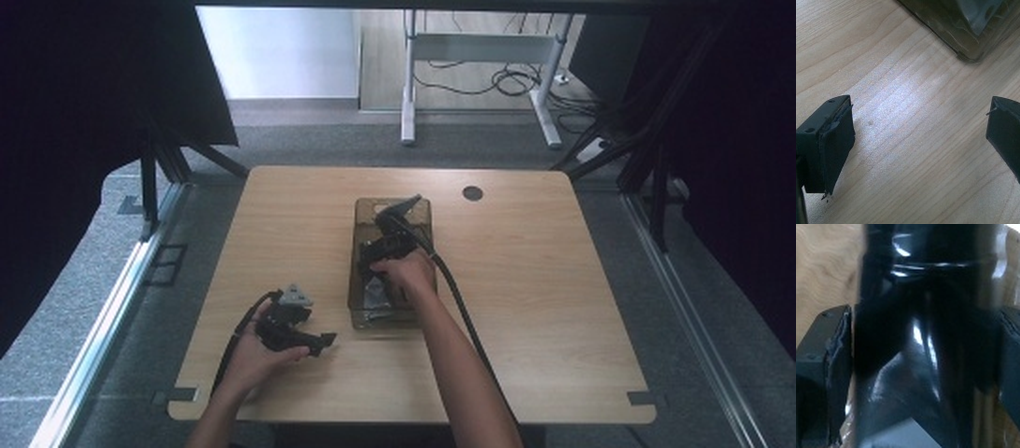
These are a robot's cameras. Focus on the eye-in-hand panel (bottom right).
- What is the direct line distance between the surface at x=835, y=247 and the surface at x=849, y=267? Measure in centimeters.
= 1.3
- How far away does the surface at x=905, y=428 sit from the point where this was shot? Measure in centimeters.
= 8.4
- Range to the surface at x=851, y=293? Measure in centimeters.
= 15.1
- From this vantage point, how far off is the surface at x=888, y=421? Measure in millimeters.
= 84
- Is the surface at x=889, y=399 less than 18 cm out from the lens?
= Yes.
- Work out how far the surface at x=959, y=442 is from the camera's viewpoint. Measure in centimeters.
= 8.4
